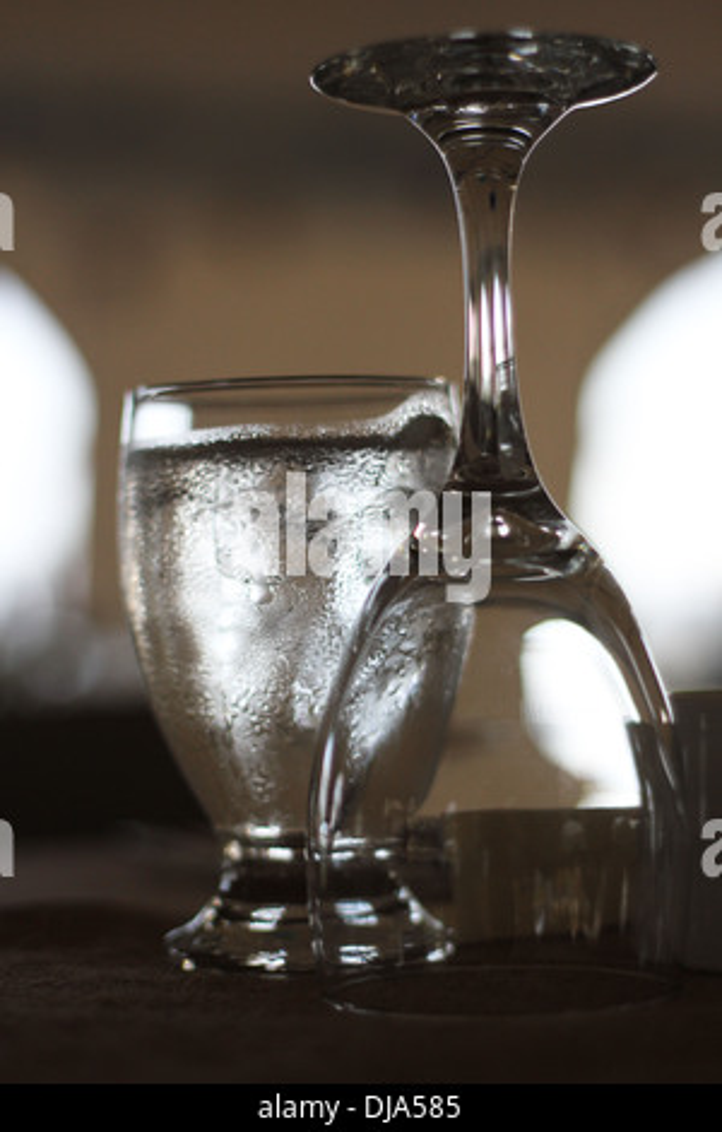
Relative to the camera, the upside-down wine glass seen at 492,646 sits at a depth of 0.563 m.
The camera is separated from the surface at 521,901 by 0.560 m.
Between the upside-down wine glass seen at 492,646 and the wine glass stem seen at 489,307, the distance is 0.067 m.
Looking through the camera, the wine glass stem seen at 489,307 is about 0.579 m away.
